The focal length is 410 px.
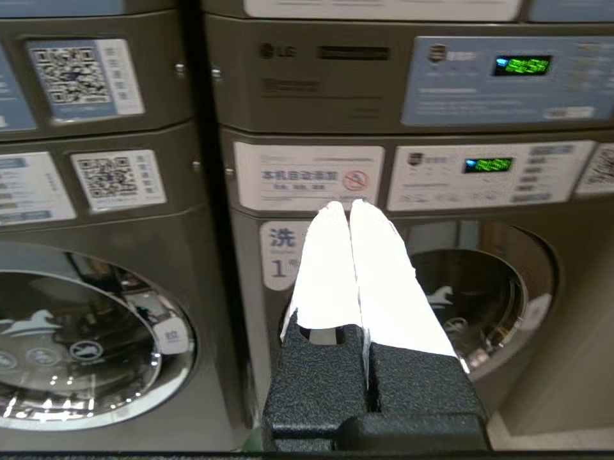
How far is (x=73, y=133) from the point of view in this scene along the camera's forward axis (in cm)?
48.9

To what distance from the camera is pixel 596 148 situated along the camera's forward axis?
21.74 inches

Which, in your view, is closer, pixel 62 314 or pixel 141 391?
pixel 62 314

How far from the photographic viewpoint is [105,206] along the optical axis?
562mm

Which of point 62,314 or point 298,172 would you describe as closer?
point 298,172

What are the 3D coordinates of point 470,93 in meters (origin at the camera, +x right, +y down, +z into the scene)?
(0.189, -0.158, 0.476)

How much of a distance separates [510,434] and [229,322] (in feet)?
3.004

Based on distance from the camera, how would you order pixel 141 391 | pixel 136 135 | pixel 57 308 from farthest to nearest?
pixel 141 391
pixel 57 308
pixel 136 135

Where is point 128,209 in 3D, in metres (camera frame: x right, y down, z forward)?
(-0.244, -0.028, 0.573)

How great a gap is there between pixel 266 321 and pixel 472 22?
55.0cm

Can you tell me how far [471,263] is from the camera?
2.277 feet

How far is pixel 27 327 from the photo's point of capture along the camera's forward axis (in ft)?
2.294

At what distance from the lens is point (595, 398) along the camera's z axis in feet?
3.471

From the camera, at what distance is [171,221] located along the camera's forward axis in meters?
0.601

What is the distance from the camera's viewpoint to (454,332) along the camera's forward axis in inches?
32.39

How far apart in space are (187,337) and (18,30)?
21.23 inches

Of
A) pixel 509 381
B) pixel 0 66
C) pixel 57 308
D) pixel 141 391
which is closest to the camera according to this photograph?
pixel 0 66

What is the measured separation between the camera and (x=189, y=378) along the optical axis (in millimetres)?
851

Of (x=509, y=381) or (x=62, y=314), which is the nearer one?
(x=62, y=314)

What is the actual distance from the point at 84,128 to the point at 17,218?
0.551ft

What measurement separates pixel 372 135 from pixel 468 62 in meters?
0.131

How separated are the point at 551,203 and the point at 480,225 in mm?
108

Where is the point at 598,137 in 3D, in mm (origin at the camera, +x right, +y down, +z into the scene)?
(386, -122, 539)
